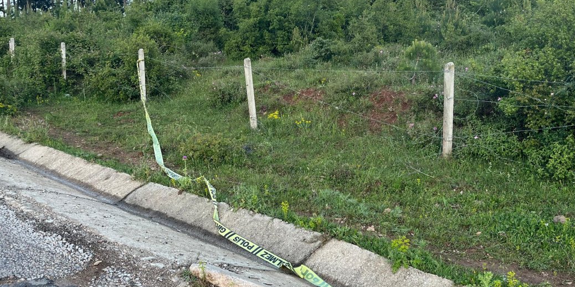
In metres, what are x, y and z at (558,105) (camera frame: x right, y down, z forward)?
(3.39, -0.48, 6.98)

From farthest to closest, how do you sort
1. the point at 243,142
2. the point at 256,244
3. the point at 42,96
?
the point at 42,96 > the point at 243,142 > the point at 256,244

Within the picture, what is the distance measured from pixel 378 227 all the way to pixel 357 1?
43.3 ft

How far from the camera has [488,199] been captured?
6.28 m

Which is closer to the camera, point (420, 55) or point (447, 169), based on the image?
point (447, 169)

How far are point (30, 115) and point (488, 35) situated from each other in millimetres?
12046

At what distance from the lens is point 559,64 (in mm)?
7056

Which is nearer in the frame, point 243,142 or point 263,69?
point 243,142

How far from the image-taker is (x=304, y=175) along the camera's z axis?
7.34 m

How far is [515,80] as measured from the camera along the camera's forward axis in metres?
7.23

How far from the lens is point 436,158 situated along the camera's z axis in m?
7.61

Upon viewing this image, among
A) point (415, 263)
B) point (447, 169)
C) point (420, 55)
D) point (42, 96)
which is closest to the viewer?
point (415, 263)

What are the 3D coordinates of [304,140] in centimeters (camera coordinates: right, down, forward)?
(27, -4, 883)

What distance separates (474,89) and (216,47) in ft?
35.1

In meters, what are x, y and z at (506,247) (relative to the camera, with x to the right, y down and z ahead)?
(2.10, 1.00, 5.32)

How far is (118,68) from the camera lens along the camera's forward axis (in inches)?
519

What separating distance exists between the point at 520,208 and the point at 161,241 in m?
3.80

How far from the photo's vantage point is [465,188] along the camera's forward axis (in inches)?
264

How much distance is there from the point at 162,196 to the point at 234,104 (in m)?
4.35

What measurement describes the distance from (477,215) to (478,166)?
4.74 ft

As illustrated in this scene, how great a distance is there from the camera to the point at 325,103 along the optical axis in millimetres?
9986

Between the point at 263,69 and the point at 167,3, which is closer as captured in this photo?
the point at 263,69

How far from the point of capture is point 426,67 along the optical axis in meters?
10.6
